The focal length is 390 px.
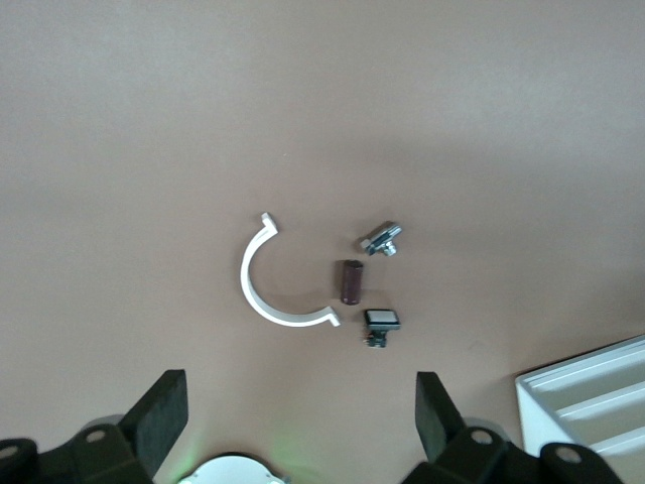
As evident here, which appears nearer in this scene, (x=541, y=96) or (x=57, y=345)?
(x=541, y=96)

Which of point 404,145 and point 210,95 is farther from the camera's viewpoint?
point 404,145

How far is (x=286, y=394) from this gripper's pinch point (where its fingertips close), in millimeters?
519

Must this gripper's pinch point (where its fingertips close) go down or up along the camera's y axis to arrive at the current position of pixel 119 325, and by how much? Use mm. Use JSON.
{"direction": "down", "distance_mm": 54}

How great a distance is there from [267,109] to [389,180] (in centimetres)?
18.8

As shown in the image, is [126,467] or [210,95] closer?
[126,467]

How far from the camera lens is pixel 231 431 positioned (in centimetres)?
66.1

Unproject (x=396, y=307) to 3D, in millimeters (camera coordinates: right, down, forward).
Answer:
(111, 95, 612)

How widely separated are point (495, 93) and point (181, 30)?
40.0cm

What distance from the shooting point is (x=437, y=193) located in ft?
1.82

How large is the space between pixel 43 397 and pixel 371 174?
603 mm

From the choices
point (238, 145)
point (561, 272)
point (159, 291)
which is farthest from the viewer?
point (561, 272)

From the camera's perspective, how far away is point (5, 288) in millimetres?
532

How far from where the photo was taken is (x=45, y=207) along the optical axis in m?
0.50

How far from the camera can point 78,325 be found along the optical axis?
0.56 m

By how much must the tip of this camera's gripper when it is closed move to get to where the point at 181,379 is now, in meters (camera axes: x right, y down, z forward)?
(-0.044, -0.012, -0.016)

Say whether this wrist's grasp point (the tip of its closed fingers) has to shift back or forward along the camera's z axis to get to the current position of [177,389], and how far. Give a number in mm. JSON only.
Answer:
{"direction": "back", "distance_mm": 21}

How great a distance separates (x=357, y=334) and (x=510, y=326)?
261mm

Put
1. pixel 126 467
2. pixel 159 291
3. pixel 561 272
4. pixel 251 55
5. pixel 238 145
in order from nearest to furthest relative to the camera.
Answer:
pixel 126 467 → pixel 251 55 → pixel 238 145 → pixel 159 291 → pixel 561 272

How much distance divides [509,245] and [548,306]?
0.14 meters

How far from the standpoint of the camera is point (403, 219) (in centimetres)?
56.2

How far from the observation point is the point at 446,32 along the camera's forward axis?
18.97 inches

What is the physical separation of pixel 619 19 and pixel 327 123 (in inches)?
15.66

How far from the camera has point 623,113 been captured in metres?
0.54

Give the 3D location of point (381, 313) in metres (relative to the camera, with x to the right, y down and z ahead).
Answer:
(0.086, 0.103, 0.603)

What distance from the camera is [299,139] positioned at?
507 millimetres

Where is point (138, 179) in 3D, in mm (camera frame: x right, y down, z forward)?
(-242, -86, 502)
